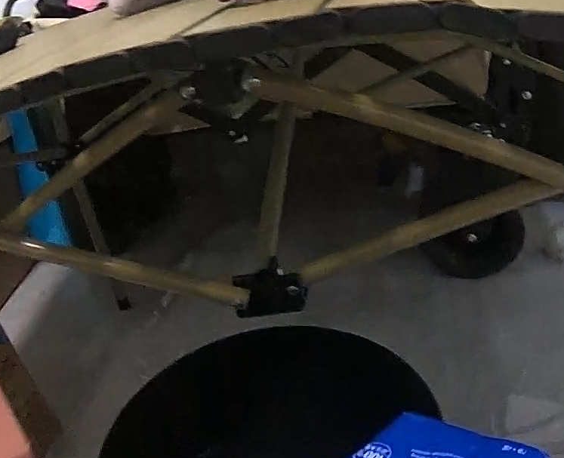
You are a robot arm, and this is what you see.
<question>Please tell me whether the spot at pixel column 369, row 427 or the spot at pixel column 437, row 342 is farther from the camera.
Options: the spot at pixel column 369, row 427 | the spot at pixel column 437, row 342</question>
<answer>the spot at pixel column 437, row 342</answer>
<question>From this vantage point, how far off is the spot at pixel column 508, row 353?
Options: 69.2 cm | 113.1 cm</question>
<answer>69.2 cm</answer>
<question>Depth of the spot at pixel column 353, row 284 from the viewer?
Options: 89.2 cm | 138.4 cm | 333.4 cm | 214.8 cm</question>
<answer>89.2 cm</answer>
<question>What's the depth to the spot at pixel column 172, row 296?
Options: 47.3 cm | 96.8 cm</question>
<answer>96.8 cm</answer>
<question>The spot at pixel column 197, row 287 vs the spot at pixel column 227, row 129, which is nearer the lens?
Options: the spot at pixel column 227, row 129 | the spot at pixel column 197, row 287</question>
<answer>the spot at pixel column 197, row 287</answer>
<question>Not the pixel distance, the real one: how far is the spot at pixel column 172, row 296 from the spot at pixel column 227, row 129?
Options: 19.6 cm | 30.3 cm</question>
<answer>30.3 cm</answer>
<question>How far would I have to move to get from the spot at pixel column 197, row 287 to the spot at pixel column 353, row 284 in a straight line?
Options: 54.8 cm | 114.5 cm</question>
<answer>54.8 cm</answer>
